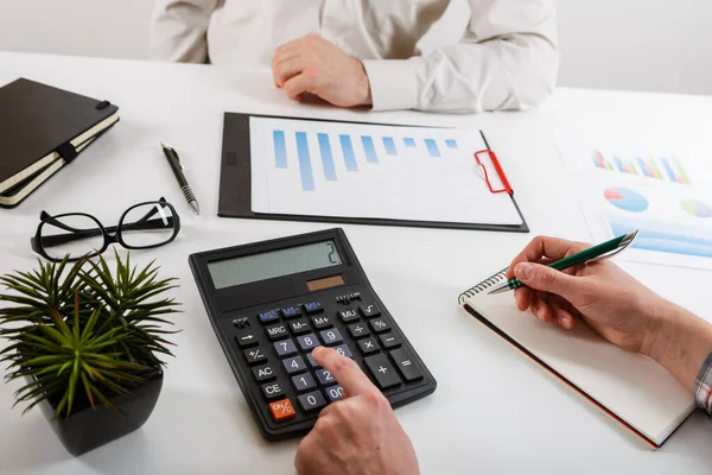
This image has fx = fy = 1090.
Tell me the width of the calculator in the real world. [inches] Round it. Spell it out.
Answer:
Six inches.
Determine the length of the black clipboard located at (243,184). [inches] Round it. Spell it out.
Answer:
Eleven inches.
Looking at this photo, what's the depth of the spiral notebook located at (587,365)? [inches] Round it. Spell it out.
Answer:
Thirty-four inches.
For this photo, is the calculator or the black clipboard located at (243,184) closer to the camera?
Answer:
The calculator.
